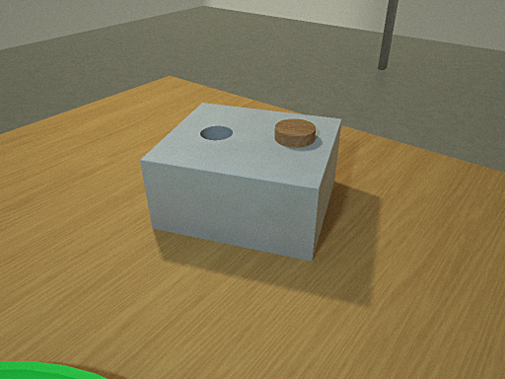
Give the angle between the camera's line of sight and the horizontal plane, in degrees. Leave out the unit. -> 34
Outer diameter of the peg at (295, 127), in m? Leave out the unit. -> 0.03
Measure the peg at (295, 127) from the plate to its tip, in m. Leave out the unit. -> 0.01
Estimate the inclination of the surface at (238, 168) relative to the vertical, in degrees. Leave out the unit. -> 90
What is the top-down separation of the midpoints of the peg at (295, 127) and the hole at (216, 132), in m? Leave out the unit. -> 0.06
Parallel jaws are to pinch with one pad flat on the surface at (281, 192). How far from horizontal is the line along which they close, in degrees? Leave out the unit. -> 0
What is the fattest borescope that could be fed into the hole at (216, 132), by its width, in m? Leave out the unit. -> 0.03
